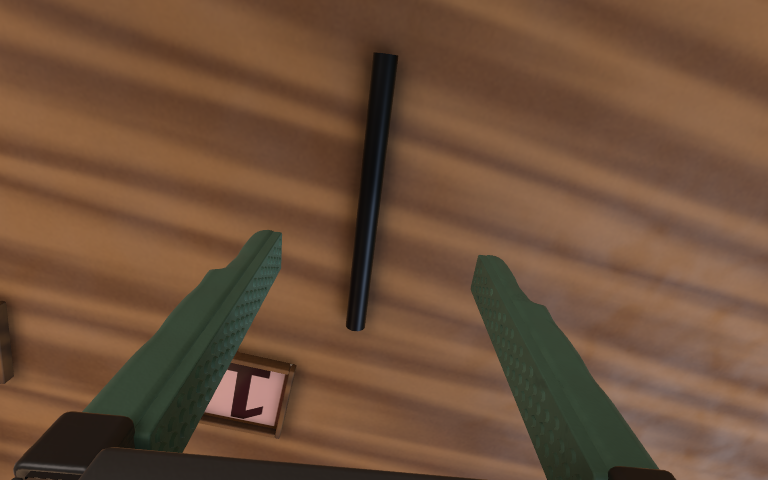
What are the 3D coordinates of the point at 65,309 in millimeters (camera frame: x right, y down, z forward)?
(-196, 43, 246)

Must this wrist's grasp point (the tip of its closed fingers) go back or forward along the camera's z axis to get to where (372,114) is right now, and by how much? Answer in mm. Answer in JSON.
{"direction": "forward", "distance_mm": 23}

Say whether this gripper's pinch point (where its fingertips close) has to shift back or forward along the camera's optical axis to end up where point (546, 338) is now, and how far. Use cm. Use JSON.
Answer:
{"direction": "back", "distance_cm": 5.5}

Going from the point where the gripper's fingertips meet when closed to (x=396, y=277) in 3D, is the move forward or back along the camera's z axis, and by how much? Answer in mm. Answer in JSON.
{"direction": "forward", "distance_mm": 68}

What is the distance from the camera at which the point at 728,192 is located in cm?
21.5

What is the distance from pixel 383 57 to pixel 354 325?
14.4 centimetres

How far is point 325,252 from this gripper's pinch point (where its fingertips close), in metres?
0.07

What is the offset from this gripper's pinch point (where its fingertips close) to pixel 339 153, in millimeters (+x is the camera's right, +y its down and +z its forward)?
(-21, -54, 41)

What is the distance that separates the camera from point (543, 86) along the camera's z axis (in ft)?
0.64

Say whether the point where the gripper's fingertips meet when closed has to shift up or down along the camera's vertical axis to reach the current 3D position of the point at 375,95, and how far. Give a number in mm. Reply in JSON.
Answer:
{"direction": "up", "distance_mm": 77}

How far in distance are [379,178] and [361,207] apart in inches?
0.71

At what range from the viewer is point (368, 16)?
0.607 feet

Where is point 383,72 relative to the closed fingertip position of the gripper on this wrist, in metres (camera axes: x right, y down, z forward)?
(0.002, -0.086, 0.015)

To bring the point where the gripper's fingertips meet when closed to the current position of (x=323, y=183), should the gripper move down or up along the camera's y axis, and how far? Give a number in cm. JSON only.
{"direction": "up", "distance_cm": 3.9}

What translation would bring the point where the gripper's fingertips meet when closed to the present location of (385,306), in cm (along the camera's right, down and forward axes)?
(0.3, 3.2, 7.6)

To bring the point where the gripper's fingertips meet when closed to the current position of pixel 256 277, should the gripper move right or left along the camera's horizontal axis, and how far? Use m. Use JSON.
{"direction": "left", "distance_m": 0.040}

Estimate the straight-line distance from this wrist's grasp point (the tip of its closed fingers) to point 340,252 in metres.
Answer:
0.07

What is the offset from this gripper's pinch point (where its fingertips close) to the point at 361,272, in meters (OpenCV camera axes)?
(-0.010, 0.009, 0.054)

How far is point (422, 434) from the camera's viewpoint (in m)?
0.28
